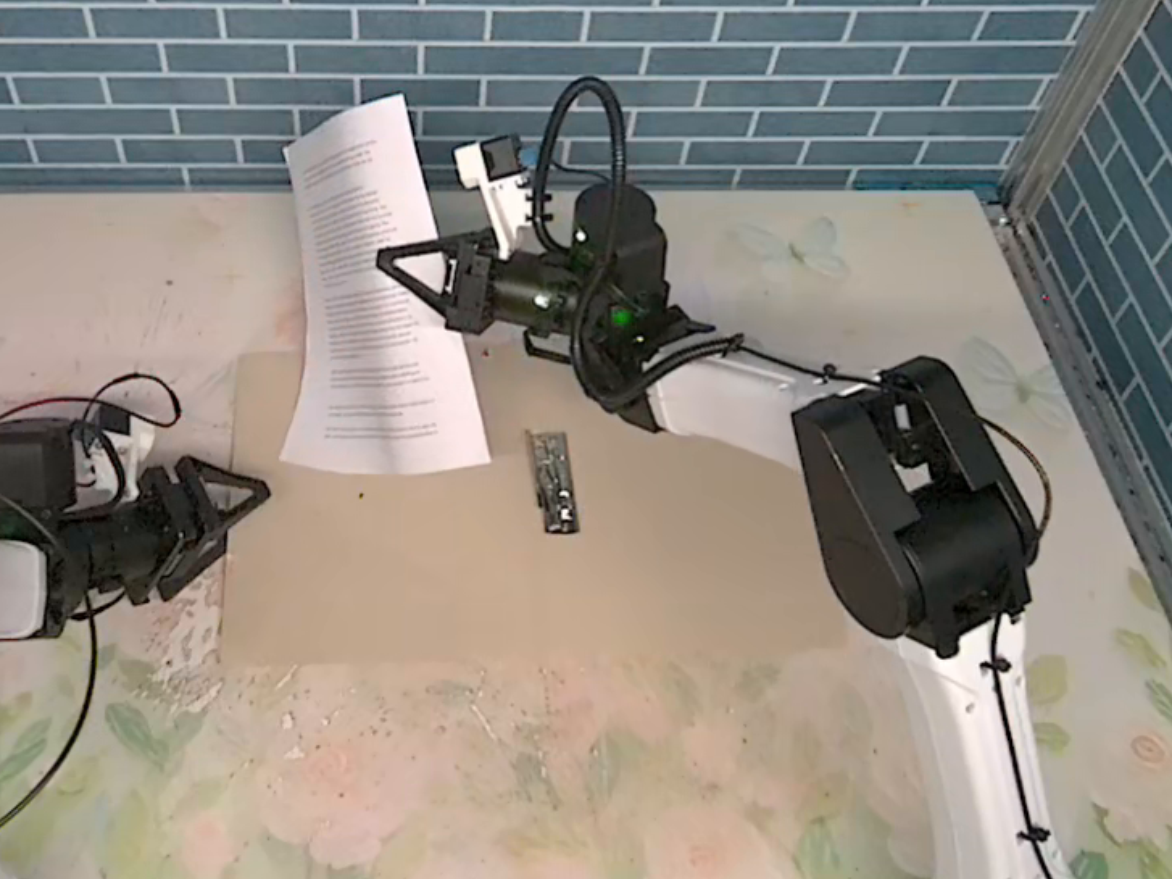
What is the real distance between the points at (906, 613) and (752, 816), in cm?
32.5
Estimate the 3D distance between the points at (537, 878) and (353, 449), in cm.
36.2
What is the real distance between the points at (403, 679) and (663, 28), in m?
0.635
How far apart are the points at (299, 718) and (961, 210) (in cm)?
86.0
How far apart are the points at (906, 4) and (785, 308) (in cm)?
30.5
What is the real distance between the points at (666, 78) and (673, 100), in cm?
3.3
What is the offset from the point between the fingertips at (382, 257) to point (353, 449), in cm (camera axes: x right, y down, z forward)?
-2.7, 16.2, 6.9
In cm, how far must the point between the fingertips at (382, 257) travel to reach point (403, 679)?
32.8
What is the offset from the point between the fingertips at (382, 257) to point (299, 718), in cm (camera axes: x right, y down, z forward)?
-6.1, 34.7, -5.8
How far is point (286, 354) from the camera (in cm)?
111.0
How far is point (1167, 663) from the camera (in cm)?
92.3
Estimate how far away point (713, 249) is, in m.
1.219
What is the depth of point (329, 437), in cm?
104.3
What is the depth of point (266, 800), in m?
0.852
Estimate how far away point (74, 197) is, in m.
1.266
